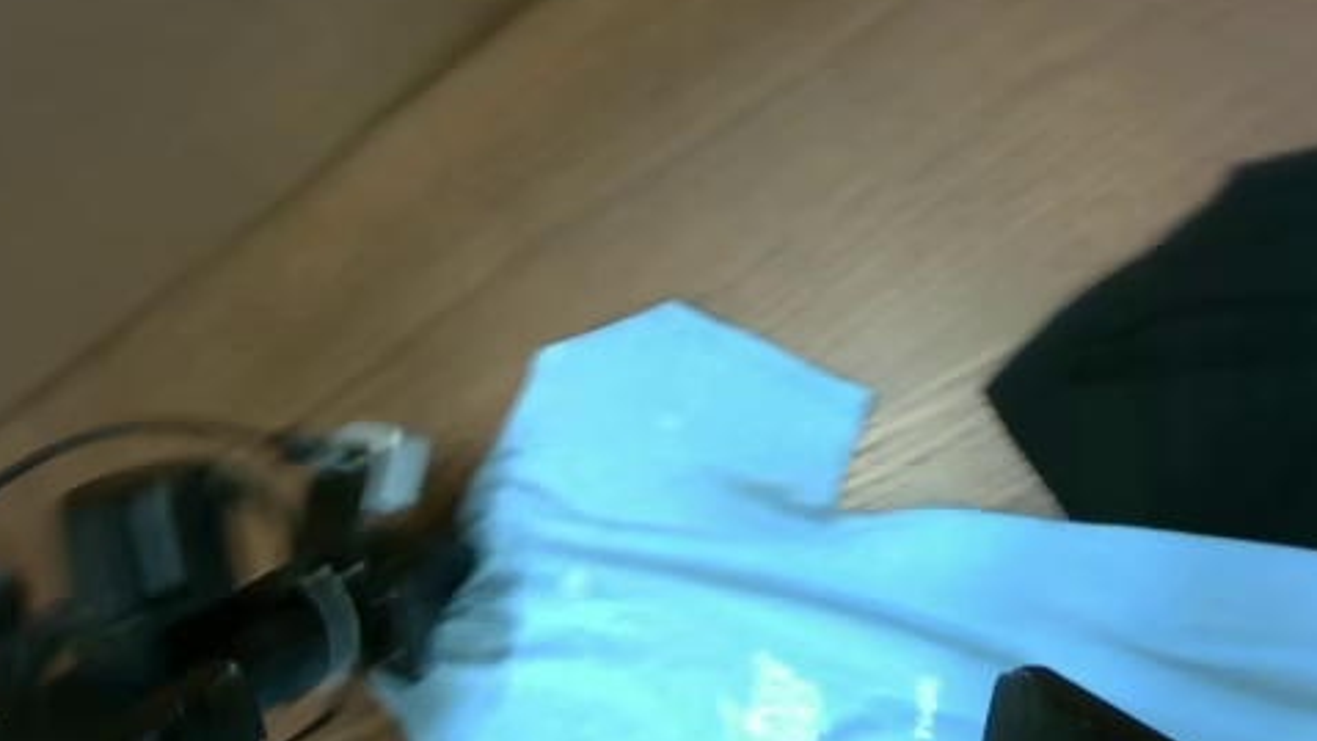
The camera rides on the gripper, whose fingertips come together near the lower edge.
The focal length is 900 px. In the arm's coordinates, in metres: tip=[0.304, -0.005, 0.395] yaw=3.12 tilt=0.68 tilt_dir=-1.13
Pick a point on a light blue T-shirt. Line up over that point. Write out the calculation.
Light blue T-shirt: pixel (692, 717)
Spot straight below the gripper: (889, 575)
Gap right in the picture ~ -0.110 m
Gap up in the picture ~ -0.080 m
Picture right, in the arm's axes = (cos(yaw), sin(yaw)) = (cos(3.12), sin(3.12)) = (-1.000, 0.022)
Picture up, in the arm's axes = (-sin(yaw), cos(yaw)) = (-0.022, -1.000)
Move = gap right * picture right + gap up * picture up = -0.110 * (-1.000, 0.022) + (-0.080) * (-0.022, -1.000) = (0.112, 0.078) m
New position = tip + move = (0.304, -0.005) + (0.112, 0.078) = (0.416, 0.073) m
Distance to move = sqrt(0.112**2 + 0.078**2) = 0.136 m
Lined up before the move (within 0.02 m)? 0.136 >= 0.02, so no
